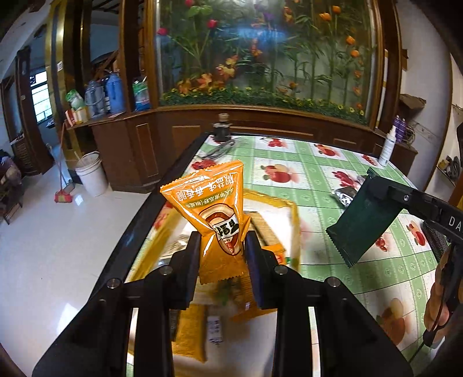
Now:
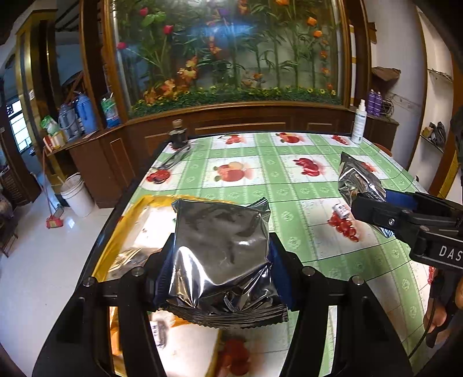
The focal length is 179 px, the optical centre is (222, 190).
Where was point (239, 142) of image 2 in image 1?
[281, 146]
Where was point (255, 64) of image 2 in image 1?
[292, 73]
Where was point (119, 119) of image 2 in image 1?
[149, 105]
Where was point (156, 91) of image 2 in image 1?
[192, 83]
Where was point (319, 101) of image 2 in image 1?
[347, 119]
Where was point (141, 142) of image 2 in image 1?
[168, 130]
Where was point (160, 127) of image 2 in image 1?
[191, 119]
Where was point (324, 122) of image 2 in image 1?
[349, 140]
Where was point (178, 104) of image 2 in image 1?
[212, 99]
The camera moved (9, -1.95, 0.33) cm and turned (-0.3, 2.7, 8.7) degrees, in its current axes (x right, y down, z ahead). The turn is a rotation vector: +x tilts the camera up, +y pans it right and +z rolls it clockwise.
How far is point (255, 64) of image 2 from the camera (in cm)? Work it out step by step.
Match in image 1: (292, 73)
Lens distortion: too large to triangulate
Depth by eye ≈ 102.7 cm
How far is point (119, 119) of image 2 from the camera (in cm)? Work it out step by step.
Match in image 1: (149, 105)
Lens distortion: too large to triangulate
Depth by eye ≈ 116.0 cm
